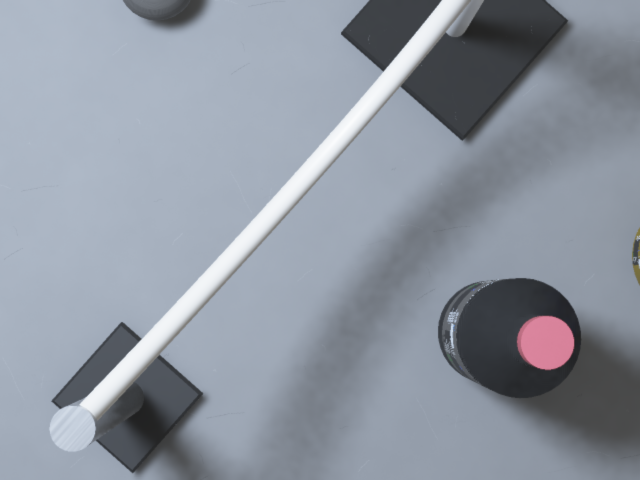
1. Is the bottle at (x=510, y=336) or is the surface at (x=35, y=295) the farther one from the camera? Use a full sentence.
Comparing the bottle at (x=510, y=336) with the surface at (x=35, y=295), the object at greater depth is the surface at (x=35, y=295).
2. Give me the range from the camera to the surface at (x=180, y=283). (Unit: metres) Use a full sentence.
The photo places the surface at (x=180, y=283) at a depth of 1.3 meters.
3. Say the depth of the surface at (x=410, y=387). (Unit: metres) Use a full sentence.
The range from the camera to the surface at (x=410, y=387) is 1.3 meters.
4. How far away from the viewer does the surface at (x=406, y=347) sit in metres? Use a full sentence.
The surface at (x=406, y=347) lies at roughly 1.3 meters from the camera.
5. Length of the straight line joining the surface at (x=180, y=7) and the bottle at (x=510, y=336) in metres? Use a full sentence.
The bottle at (x=510, y=336) lies at a distance from the surface at (x=180, y=7) of about 0.4 meters.
